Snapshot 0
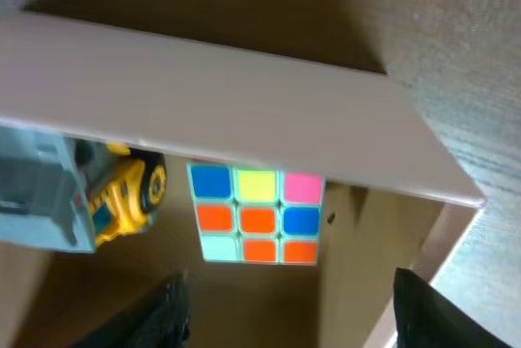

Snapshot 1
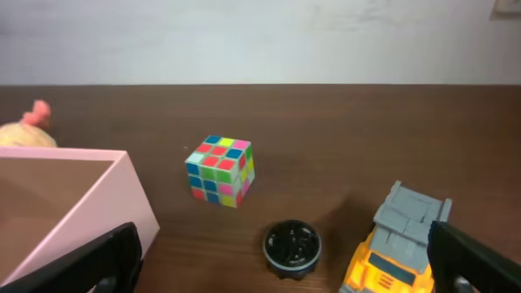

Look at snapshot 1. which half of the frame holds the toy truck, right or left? right
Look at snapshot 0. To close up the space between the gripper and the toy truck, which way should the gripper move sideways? left
